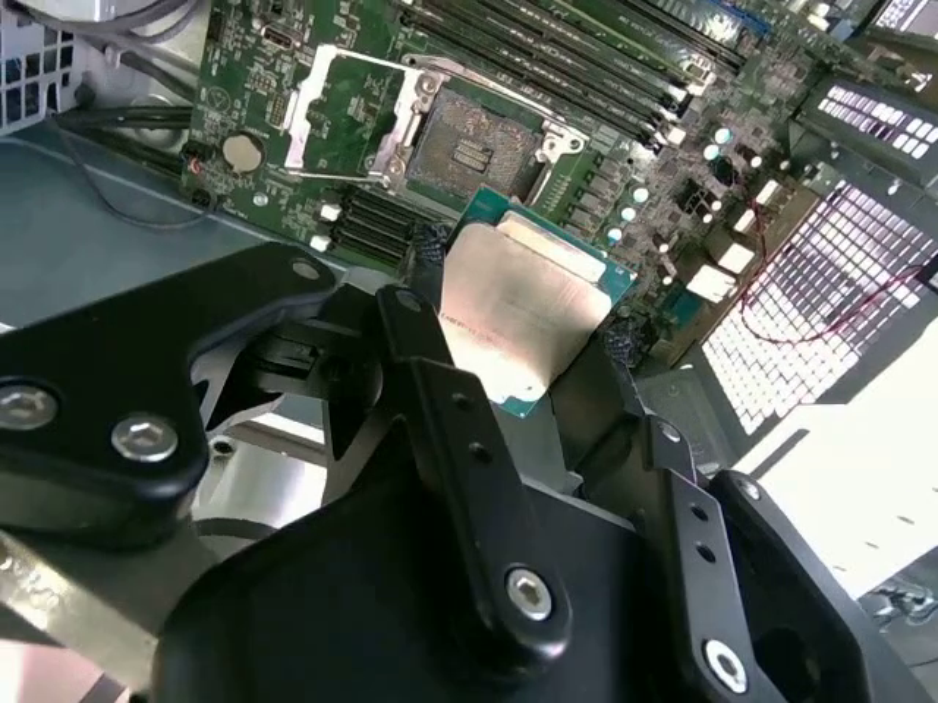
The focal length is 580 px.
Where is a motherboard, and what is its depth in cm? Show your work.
Pixel: (353, 120)
Endpoints: (183, 181), (790, 181)
Size in the image = 790 - 183 = 607 px
True size: about 33.3 cm
Depth = focal length * true size / size in the image = 580 * 33.3 / 607 = 31.8 cm
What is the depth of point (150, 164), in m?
0.33
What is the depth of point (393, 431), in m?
0.09
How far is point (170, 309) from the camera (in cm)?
7.9
